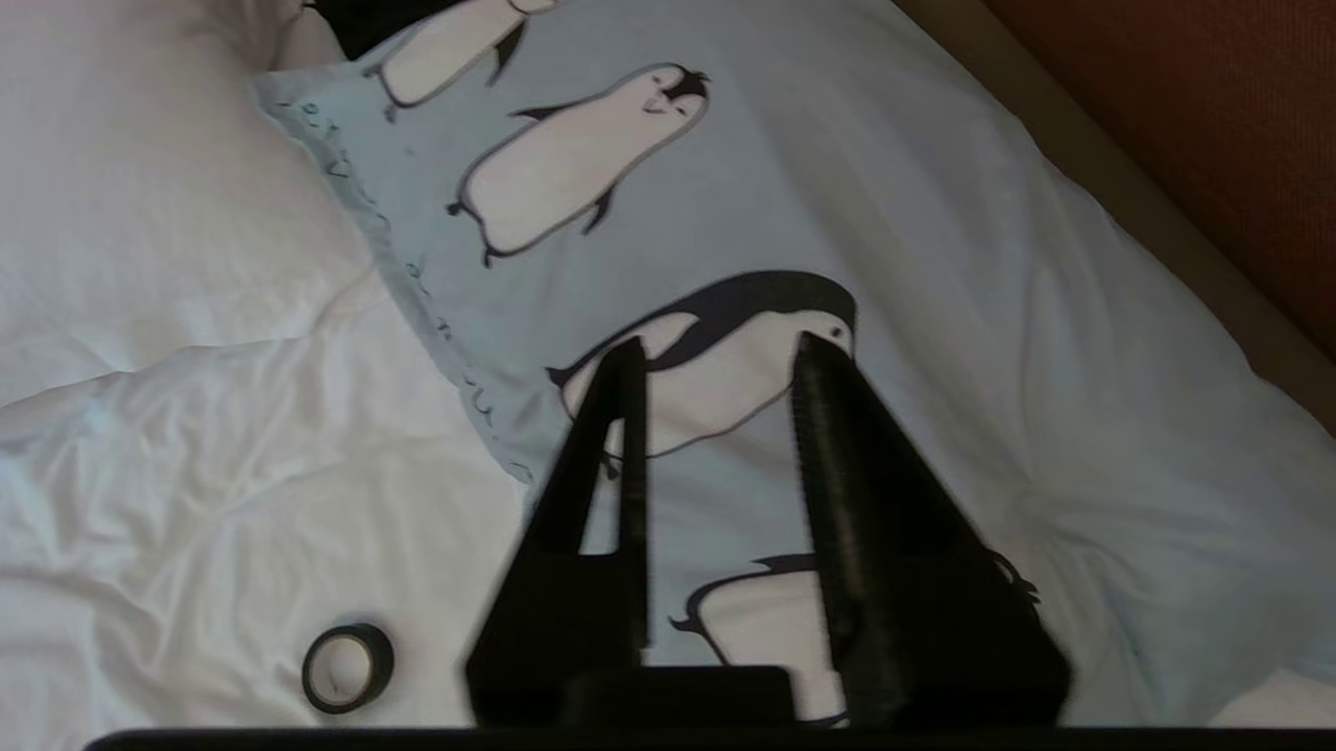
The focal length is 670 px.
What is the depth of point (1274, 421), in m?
0.249
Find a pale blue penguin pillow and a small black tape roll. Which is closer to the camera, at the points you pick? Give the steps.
Pale blue penguin pillow: at (702, 175), depth ≈ 28.1 cm
Small black tape roll: at (331, 697), depth ≈ 43.9 cm
Comparison: 28.1 < 43.9
Closer: pale blue penguin pillow
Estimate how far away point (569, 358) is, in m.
0.287
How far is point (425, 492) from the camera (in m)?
0.498
